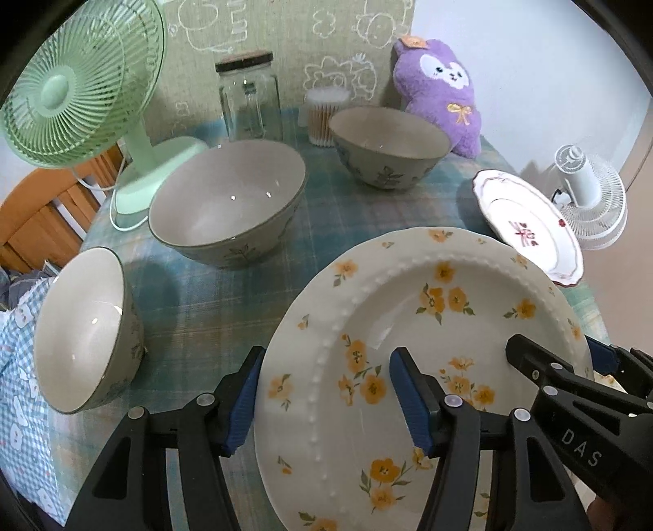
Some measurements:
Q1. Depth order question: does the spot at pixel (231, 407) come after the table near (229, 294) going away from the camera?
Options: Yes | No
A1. No

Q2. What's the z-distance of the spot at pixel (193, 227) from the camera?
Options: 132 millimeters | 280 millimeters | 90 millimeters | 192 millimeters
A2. 192 millimeters

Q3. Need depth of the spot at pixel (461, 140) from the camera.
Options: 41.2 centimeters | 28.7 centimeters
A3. 28.7 centimeters

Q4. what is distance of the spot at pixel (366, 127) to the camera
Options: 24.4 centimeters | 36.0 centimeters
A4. 24.4 centimeters

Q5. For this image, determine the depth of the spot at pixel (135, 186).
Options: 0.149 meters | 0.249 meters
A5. 0.249 meters

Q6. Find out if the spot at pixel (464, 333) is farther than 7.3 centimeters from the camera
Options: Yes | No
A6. Yes

